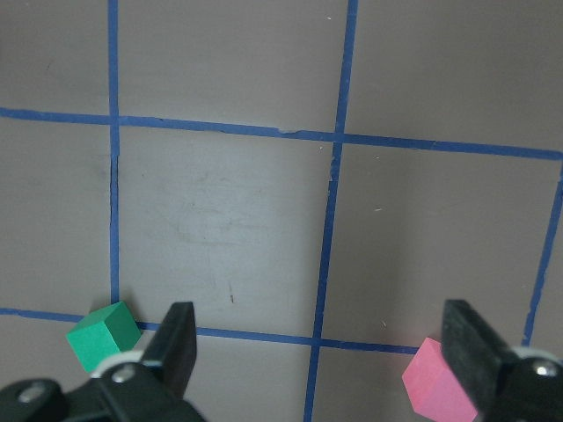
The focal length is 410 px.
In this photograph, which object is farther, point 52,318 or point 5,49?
point 52,318

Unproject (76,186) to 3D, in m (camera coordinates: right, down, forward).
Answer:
(-0.230, -0.025, 0.446)

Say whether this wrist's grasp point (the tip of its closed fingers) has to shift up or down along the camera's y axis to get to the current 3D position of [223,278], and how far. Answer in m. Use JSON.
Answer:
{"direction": "down", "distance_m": 0.038}

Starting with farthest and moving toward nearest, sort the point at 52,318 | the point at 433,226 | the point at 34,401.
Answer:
the point at 52,318 > the point at 433,226 > the point at 34,401

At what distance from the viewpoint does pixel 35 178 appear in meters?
0.446

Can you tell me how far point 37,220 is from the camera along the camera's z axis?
0.456 metres

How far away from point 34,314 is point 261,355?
270mm

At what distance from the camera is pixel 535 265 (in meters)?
0.444

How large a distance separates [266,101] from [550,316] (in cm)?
38.9

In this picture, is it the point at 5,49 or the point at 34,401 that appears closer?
the point at 34,401

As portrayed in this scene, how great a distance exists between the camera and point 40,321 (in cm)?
48.2

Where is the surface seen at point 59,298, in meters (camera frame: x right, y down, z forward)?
(-0.265, 0.103, 0.475)

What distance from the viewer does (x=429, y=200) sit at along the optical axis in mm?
434

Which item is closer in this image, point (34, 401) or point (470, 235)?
point (34, 401)

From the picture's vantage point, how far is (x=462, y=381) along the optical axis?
0.127 metres

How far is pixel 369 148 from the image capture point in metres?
0.425

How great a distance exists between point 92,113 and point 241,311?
0.875 ft

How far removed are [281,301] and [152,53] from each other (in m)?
0.295

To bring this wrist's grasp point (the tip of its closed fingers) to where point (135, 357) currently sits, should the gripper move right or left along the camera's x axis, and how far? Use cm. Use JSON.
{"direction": "left", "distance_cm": 5.4}

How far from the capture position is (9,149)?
440mm

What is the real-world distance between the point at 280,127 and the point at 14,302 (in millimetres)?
370

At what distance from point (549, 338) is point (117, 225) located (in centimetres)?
49.9

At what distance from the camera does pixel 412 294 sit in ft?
1.499

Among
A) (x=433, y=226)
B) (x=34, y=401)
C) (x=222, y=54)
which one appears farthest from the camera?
(x=433, y=226)

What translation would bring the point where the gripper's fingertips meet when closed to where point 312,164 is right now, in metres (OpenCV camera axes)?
(0.014, -0.085, 0.272)

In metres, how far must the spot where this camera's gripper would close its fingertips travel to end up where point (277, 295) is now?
0.311

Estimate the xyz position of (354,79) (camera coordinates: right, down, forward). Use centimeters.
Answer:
(6.5, -13.0, 41.1)
